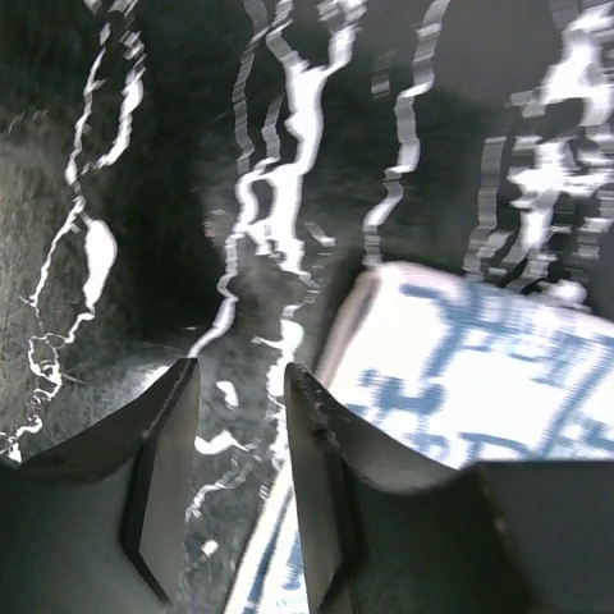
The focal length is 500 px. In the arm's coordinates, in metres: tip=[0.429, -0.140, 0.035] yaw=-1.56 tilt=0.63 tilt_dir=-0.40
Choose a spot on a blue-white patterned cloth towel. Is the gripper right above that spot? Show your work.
Blue-white patterned cloth towel: pixel (471, 371)
Spot straight below the gripper: (223, 348)
Offset right in the image ~ 0.090 m
Offset up in the image ~ -0.012 m
Image right, in the arm's axes = (cos(yaw), sin(yaw)) = (cos(-1.56), sin(-1.56)) = (0.011, -1.000)
Image up, in the arm's axes = (-sin(yaw), cos(yaw)) = (1.000, 0.011)
Move = offset right * image right + offset up * image up = 0.090 * (0.011, -1.000) + (-0.012) * (1.000, 0.011) = (-0.011, -0.090) m
New position = tip + move = (0.429, -0.140) + (-0.011, -0.090) = (0.418, -0.230) m
Distance to move = sqrt((-0.011)**2 + (-0.090)**2) = 0.091 m
Lined up (within 0.02 m)? 0.091 >= 0.02, so no
